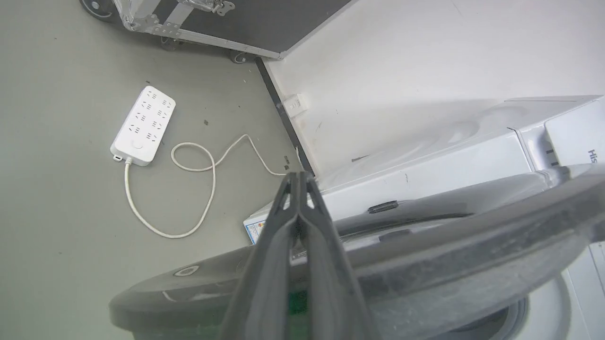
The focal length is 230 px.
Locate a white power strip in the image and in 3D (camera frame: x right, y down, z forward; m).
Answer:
[143,125], at (-0.435, -0.109, 0.626)

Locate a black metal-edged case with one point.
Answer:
(246, 23)

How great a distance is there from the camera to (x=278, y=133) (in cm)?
117.7

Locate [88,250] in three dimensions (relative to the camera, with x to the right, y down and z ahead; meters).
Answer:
(-0.443, 0.180, 0.460)

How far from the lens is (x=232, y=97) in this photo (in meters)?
1.009

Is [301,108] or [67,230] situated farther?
[301,108]

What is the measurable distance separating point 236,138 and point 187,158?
0.789 feet

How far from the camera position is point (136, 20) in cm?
61.0

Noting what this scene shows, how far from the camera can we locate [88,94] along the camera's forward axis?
0.568 m

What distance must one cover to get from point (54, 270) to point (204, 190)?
0.379 m

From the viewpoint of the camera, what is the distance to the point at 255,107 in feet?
3.644

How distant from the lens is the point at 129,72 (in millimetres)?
680

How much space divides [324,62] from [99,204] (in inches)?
39.86

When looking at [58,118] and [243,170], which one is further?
[243,170]

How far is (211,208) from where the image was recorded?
71.9cm

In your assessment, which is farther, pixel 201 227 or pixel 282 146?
pixel 282 146

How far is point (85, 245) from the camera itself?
458 millimetres

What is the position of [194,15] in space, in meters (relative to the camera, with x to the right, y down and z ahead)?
(-0.332, -0.464, 0.697)

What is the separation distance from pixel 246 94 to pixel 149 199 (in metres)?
0.668
